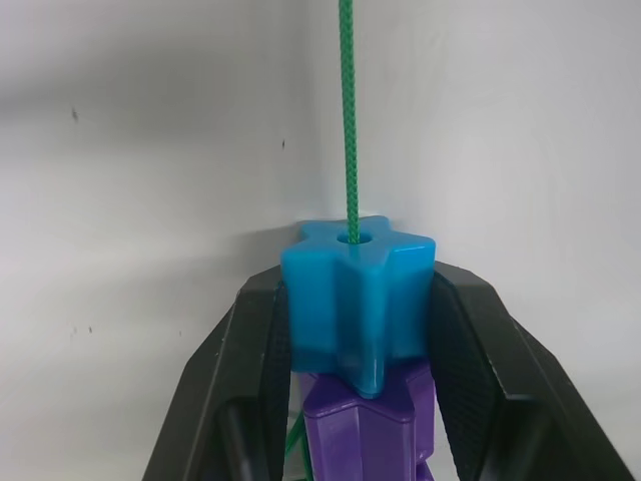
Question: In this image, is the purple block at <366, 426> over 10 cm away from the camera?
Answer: no

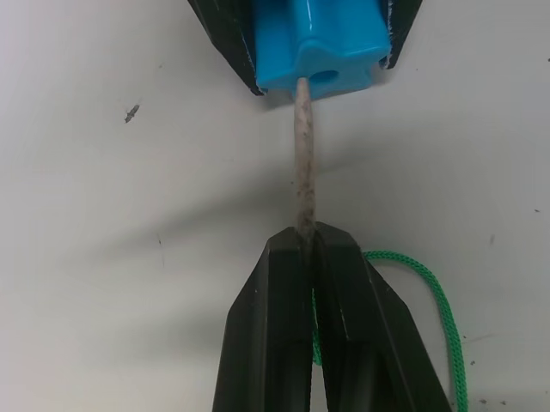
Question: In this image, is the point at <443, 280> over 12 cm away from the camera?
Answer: no

